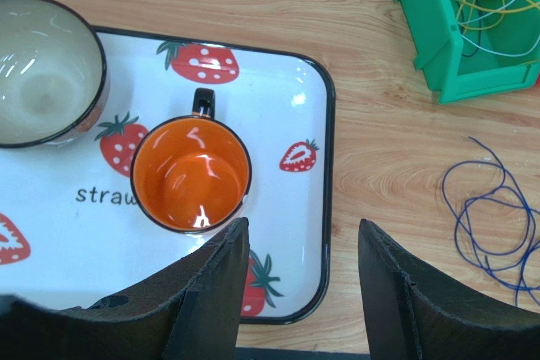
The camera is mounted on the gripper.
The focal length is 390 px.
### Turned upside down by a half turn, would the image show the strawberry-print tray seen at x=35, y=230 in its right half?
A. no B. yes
B

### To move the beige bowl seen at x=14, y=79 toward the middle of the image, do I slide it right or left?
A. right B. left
A

